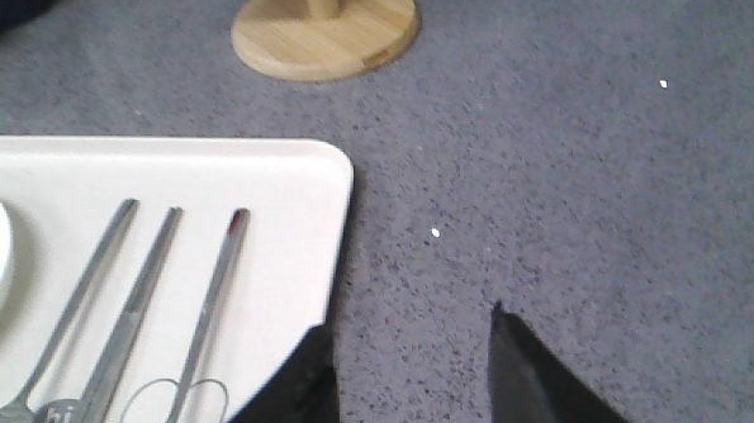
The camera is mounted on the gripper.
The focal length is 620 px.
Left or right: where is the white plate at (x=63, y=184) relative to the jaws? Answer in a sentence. With respect to the fingers, the white plate at (x=63, y=184) is located on the left.
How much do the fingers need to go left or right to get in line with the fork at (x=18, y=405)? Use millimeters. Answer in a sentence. The left/right gap between the gripper fingers and the fork at (x=18, y=405) measures 174 millimetres left.
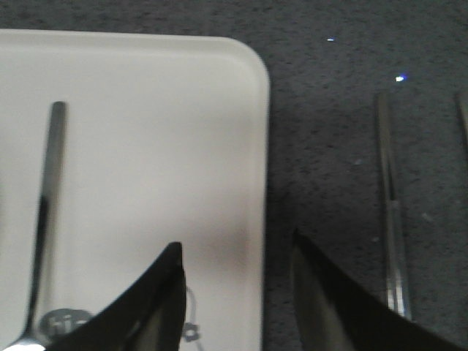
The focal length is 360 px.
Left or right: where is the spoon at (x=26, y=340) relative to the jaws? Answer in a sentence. With respect to the fingers, the spoon at (x=26, y=340) is located on the left.
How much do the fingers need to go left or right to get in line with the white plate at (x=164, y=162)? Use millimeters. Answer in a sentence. The left/right gap between the gripper fingers and the white plate at (x=164, y=162) measures 48 millimetres left.
